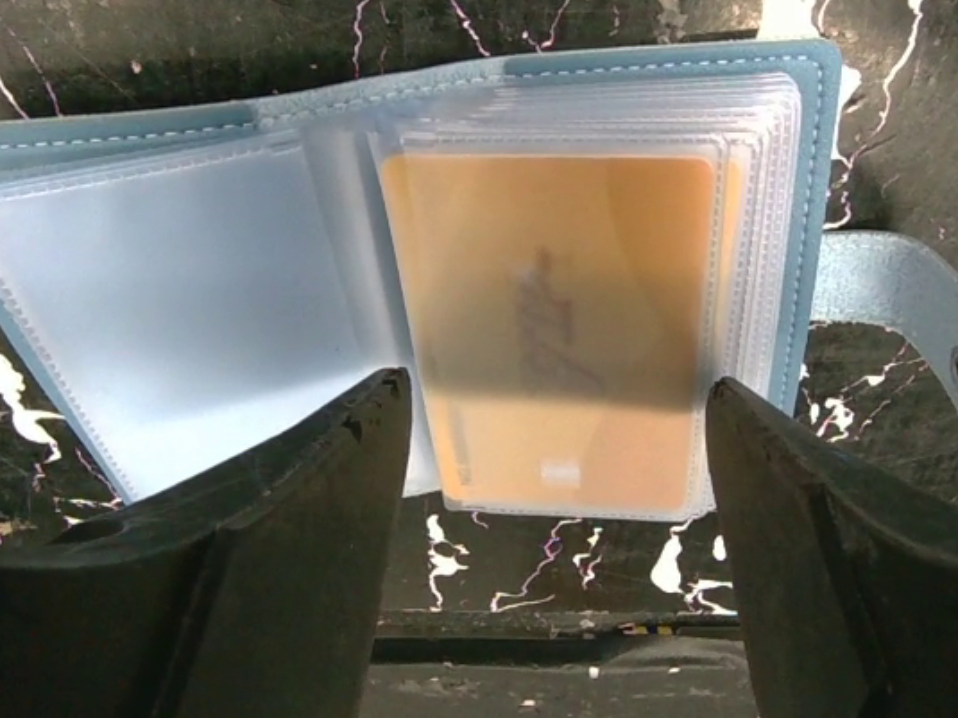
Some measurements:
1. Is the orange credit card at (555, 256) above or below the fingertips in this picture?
In the picture, the orange credit card at (555, 256) is above the fingertips.
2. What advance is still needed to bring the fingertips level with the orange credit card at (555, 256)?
The orange credit card at (555, 256): 7 mm.
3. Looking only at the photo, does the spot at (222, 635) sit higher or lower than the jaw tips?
The spot at (222, 635) is lower in the photo.
